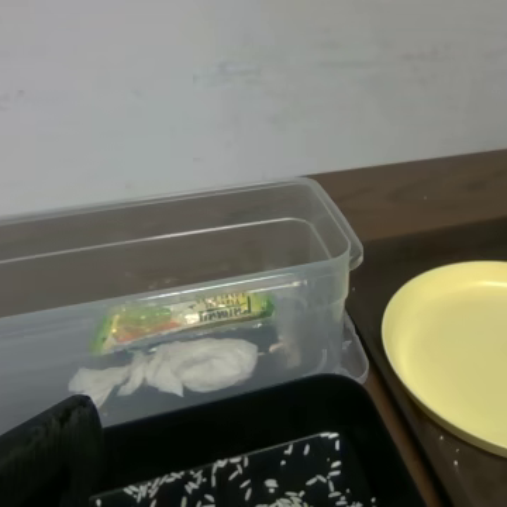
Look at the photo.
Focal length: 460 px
**is the gripper right of the plate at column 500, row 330**
No

**What's the approach-axis offset to the plate from the fingertips?**
212 millimeters

